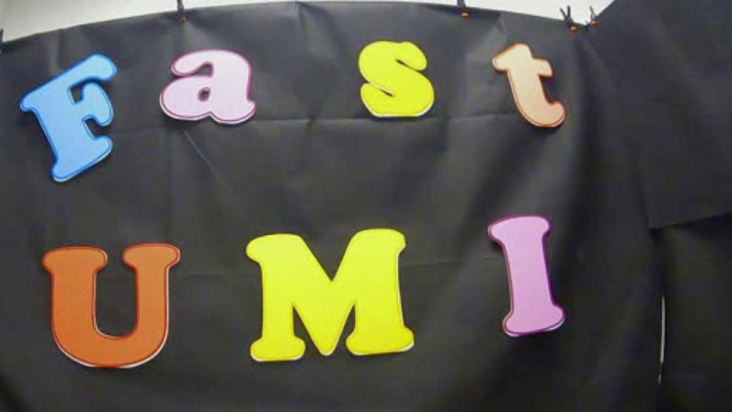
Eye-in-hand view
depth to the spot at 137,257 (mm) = 832
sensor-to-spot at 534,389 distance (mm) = 901
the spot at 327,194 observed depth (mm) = 960
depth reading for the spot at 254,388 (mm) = 815
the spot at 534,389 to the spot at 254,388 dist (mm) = 617
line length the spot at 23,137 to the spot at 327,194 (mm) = 735
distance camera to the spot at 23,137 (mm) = 841
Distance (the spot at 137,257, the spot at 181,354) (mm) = 245
